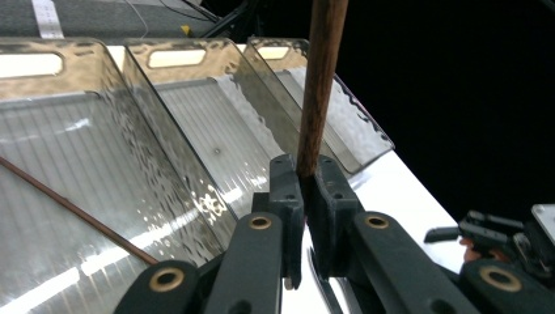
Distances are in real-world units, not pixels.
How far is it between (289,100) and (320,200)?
13.21 inches

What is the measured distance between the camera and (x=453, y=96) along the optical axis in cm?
98.5

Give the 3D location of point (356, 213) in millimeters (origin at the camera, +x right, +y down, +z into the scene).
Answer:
(21, 15, 76)

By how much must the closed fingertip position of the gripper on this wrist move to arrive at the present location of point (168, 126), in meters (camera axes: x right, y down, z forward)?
(-0.122, -0.039, 0.179)

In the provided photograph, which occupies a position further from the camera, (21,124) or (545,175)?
(545,175)

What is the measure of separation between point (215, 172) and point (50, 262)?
182 mm

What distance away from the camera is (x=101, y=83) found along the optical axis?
32.5cm

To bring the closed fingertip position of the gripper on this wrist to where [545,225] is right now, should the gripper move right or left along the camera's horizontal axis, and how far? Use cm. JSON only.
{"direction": "right", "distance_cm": 26.6}

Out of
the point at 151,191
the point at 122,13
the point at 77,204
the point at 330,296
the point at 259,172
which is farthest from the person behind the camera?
the point at 122,13

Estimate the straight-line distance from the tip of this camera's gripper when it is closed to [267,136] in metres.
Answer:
0.30

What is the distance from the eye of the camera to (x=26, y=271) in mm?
223

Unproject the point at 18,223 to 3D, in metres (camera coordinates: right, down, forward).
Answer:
(-0.217, 0.055, 0.237)

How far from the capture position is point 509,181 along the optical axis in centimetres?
95.7

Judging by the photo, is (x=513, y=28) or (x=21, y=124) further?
(x=513, y=28)

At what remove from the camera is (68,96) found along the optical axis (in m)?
0.32

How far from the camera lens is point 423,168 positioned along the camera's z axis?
1.12m

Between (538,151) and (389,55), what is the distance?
0.57 metres

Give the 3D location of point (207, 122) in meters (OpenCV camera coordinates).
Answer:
(-0.099, -0.050, 0.402)

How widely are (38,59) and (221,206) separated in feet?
0.74

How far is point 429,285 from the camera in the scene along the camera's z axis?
50 millimetres

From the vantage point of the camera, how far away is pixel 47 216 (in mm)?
249

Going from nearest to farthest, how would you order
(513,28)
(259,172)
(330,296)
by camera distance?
1. (330,296)
2. (259,172)
3. (513,28)

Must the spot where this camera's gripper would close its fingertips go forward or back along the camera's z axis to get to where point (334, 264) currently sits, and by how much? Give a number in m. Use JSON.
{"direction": "back", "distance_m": 0.035}

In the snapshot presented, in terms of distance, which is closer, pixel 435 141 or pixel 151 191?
pixel 151 191

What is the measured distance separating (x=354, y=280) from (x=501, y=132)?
1133 mm

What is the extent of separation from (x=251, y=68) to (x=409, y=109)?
88.2 centimetres

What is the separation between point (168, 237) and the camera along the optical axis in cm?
28.8
